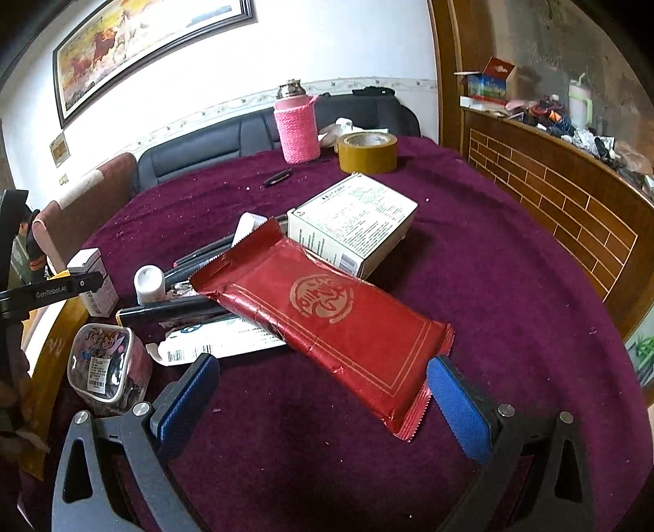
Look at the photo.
how far away is the white printed box at (356, 221) from the camera in this shot
Give it in m. It may not be in the frame, in which case answer "N/A".
0.189 m

